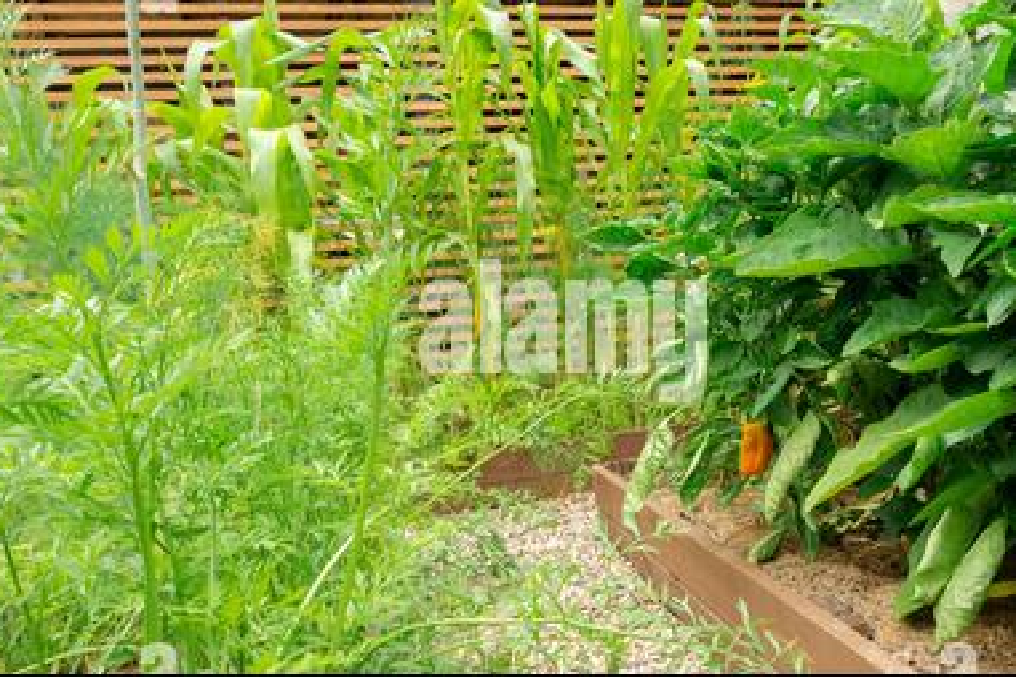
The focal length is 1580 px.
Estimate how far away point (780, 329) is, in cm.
187.8
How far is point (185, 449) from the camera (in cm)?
157.7
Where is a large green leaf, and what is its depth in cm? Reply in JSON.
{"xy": [910, 430], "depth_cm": 153.9}
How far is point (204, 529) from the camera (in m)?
1.512
